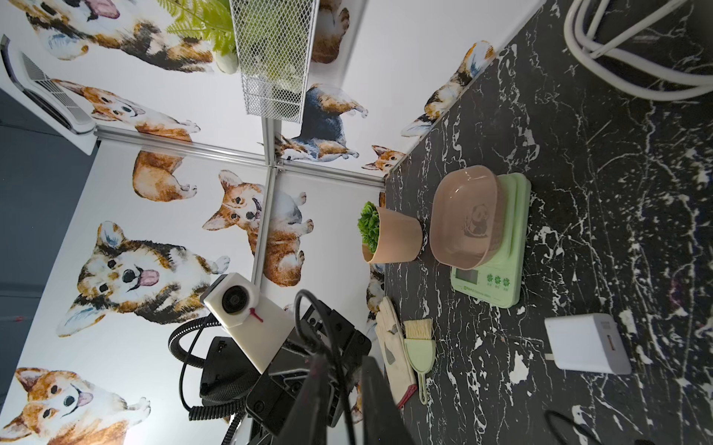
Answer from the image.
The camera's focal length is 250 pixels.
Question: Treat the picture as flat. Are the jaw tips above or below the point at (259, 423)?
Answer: Above

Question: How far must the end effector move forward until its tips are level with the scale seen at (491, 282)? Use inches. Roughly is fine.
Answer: Around 9 in

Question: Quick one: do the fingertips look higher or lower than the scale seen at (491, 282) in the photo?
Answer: Lower

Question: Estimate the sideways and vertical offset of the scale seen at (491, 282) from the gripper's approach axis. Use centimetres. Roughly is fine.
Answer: Right: 22 cm, down: 15 cm

